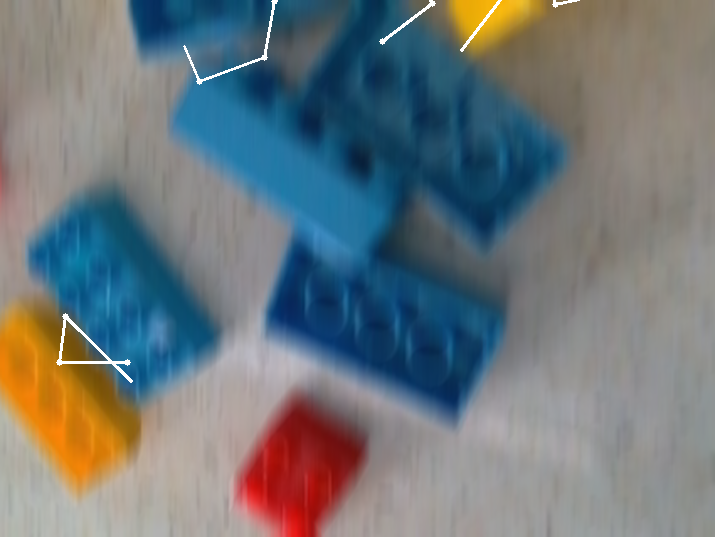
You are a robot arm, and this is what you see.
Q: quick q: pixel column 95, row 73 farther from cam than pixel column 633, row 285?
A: Yep
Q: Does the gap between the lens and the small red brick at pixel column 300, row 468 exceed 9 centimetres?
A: Yep
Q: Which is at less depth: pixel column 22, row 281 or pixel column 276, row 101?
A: Pixel column 276, row 101
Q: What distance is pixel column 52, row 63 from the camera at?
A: About 21.8 centimetres
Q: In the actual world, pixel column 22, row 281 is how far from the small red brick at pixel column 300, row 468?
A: About 12.7 centimetres
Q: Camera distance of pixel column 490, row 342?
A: About 17.7 centimetres
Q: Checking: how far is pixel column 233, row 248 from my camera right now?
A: About 21.6 centimetres
